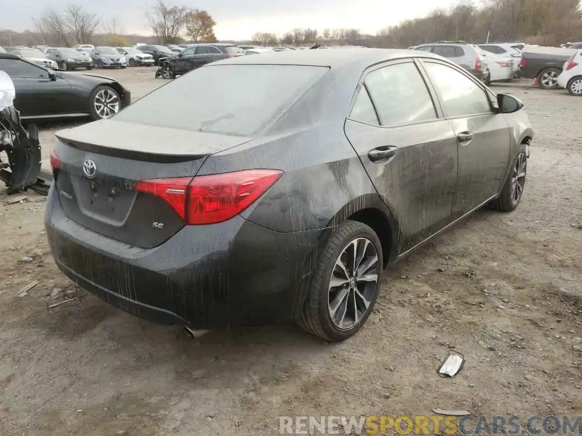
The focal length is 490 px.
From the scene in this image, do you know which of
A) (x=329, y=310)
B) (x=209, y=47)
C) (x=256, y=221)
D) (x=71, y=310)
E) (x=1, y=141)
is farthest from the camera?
(x=209, y=47)

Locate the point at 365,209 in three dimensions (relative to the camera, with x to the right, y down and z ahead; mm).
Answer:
(415, -47, 2739)

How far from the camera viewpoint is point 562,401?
2.37 metres

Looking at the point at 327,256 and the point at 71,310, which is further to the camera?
the point at 71,310

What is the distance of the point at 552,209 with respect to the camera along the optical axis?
16.6 feet

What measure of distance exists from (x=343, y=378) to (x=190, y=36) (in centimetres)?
8069

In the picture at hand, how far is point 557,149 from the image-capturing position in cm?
795

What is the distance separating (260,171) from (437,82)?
6.54 feet

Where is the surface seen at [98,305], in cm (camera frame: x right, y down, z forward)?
(-127, 58, 323)

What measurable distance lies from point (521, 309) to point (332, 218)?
1.59 meters

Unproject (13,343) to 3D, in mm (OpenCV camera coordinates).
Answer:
(-1620, 736, 2838)

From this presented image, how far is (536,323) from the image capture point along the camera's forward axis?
3.02m

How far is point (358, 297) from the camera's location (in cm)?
285

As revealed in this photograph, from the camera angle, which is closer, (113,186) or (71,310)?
(113,186)

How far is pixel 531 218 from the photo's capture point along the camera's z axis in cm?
482

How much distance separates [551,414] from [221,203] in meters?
1.82

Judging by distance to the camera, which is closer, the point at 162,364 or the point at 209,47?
the point at 162,364

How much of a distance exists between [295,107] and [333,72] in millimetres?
434

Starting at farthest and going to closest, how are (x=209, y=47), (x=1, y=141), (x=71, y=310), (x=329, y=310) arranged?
1. (x=209, y=47)
2. (x=1, y=141)
3. (x=71, y=310)
4. (x=329, y=310)

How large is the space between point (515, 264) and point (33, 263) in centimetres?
380

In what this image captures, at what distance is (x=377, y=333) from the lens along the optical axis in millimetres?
2928

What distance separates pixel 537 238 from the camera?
4.32 metres

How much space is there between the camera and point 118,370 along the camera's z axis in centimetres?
261
